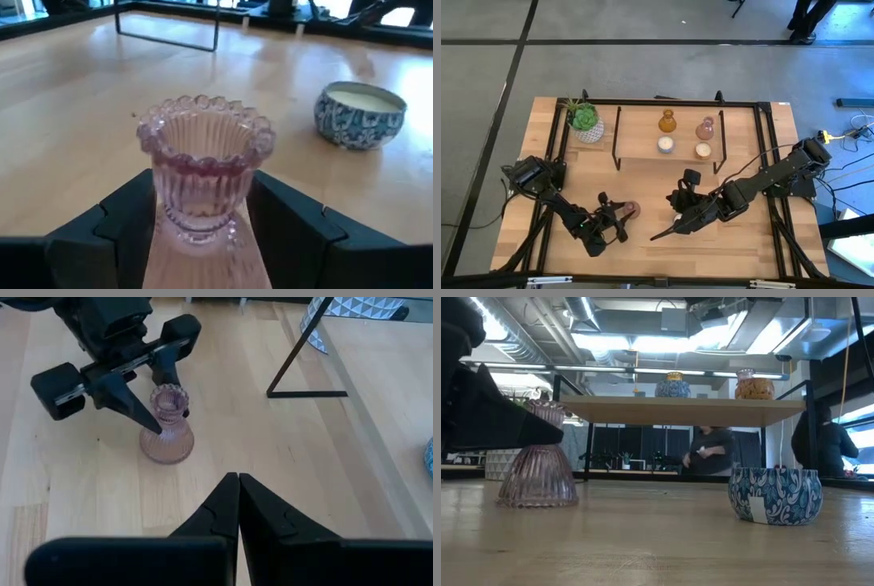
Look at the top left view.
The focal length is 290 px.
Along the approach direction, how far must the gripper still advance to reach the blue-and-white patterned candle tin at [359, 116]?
About 10.3 cm.

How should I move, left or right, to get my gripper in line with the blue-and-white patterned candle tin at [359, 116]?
Should be right.

